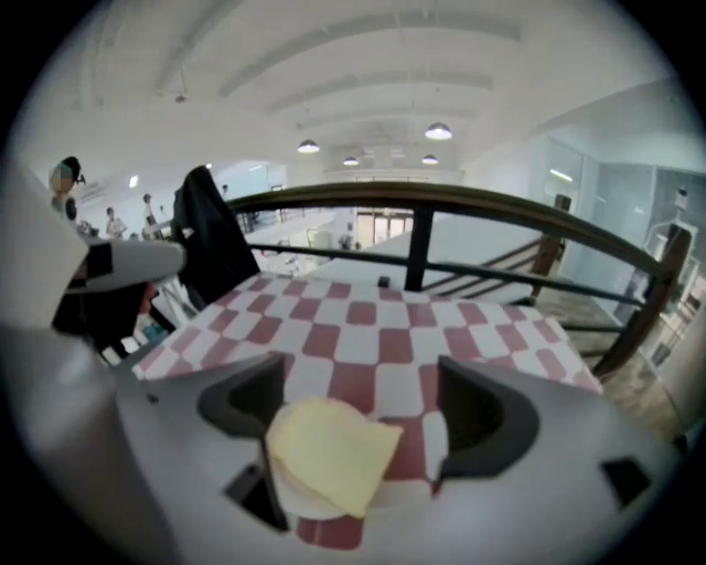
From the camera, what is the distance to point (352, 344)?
304 millimetres

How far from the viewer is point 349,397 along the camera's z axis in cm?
21.5

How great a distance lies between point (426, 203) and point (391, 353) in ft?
1.242

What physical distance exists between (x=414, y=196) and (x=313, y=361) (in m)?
0.449

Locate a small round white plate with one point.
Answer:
(298, 493)

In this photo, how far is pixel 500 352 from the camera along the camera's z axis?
10.05 inches

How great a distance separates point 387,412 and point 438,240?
6.284 feet

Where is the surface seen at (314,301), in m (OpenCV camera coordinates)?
(-0.111, 0.061, 0.425)

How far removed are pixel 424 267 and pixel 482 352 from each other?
0.957 feet

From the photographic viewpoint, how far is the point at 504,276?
1.398 feet

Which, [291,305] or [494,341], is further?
[291,305]

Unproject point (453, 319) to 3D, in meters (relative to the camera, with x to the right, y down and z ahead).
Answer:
(0.224, 0.095, 0.349)

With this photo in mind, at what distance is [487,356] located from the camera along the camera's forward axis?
0.831 feet

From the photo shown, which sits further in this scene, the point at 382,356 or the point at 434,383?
the point at 382,356

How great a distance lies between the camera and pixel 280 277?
21.45 inches

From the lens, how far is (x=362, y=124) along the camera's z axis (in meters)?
4.181

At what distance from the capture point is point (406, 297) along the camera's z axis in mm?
432

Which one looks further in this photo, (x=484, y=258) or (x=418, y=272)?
(x=484, y=258)
